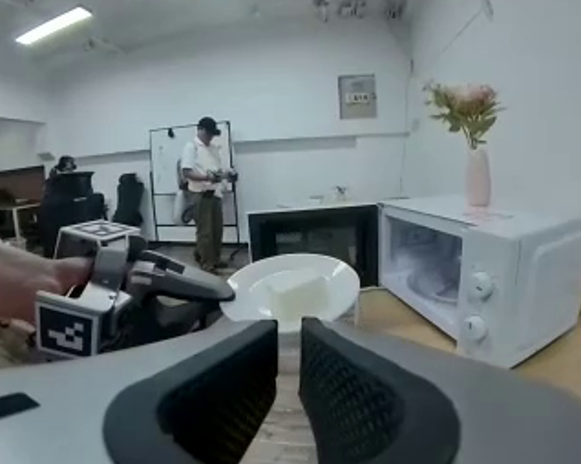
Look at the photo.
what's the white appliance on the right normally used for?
heating up food
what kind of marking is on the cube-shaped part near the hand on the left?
a black-and-white square marker pattern
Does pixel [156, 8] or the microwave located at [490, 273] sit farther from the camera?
pixel [156, 8]
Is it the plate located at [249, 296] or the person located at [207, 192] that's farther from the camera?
the person
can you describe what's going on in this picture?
a hand-held gripper with a black-and-white marker on it is by a white plate with a pale item on it, near an open white microwave. a pink vase of flowers sits on top of the microwave. in the background, someone in a white top and dark cap stands in front of a whiteboard.
